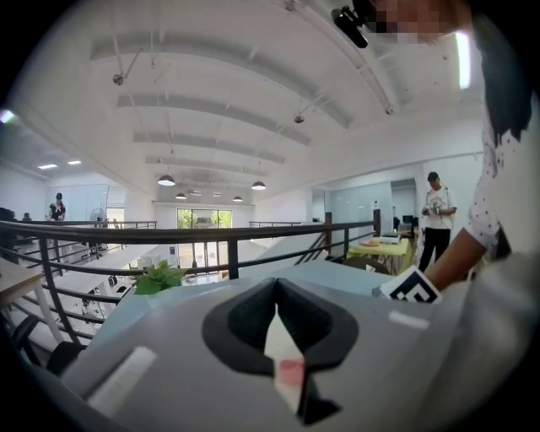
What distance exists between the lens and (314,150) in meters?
3.906

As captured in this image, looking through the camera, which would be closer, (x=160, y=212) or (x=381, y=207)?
(x=381, y=207)

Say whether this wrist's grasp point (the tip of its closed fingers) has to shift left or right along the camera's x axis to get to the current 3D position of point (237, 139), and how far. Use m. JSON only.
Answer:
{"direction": "left", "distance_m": 1.225}

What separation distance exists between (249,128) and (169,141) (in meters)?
2.625

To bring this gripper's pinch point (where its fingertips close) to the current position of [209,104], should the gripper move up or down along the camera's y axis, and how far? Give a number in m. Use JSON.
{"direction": "up", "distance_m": 2.818}

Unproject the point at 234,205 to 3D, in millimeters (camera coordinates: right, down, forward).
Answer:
(-1837, -524, 5744)

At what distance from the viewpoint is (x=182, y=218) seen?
4980 mm

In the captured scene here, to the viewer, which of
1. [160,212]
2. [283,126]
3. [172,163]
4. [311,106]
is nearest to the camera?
[311,106]

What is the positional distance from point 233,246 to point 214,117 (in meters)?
3.761

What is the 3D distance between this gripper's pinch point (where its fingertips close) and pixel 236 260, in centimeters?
70.5

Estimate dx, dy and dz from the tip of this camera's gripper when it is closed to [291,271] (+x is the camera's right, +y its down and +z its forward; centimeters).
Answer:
(9.8, 27.7, 62.4)

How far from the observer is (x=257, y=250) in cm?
592.4

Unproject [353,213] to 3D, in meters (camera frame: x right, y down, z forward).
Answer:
(3.094, -0.113, 4.537)

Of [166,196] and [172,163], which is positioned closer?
[172,163]

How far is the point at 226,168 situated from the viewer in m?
5.108

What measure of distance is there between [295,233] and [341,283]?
0.543 meters

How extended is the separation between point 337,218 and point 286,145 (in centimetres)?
356.8

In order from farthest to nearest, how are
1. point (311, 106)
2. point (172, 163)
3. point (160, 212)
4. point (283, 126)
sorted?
point (160, 212)
point (172, 163)
point (283, 126)
point (311, 106)

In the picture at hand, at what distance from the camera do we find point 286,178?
5.035 metres

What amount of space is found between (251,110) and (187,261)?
23.595ft

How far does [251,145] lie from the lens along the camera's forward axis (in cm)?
418.5

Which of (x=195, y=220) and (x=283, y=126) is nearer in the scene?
(x=283, y=126)

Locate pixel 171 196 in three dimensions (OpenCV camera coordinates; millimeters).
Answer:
(-4774, -965, 5008)

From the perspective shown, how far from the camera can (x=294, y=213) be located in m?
4.916

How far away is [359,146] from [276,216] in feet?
13.038

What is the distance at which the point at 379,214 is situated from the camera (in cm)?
242.6

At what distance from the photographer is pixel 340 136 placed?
10.188 feet
